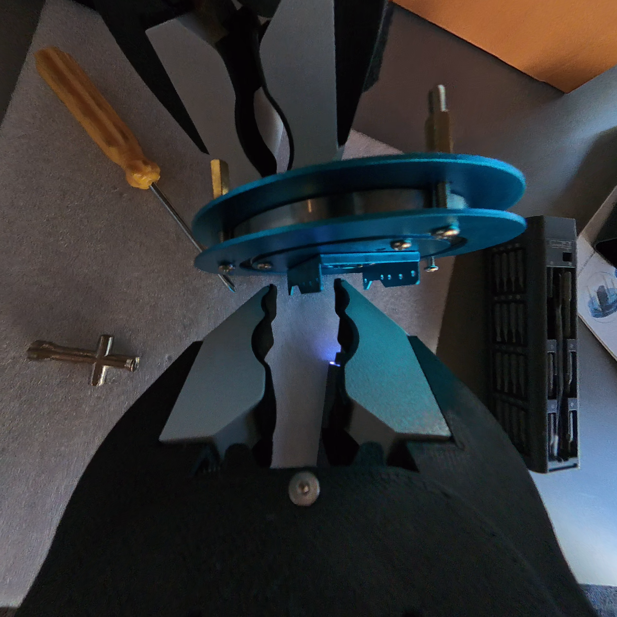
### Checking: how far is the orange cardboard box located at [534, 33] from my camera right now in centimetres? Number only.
19

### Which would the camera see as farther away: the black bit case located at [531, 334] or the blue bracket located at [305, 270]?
black bit case

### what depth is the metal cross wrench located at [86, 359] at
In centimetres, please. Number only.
13

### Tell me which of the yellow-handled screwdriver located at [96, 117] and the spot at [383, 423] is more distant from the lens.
yellow-handled screwdriver located at [96, 117]

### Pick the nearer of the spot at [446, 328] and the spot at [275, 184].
spot at [275, 184]

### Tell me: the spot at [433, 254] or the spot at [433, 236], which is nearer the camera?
spot at [433, 236]

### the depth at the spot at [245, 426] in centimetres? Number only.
7

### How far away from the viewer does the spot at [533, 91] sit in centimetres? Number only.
22

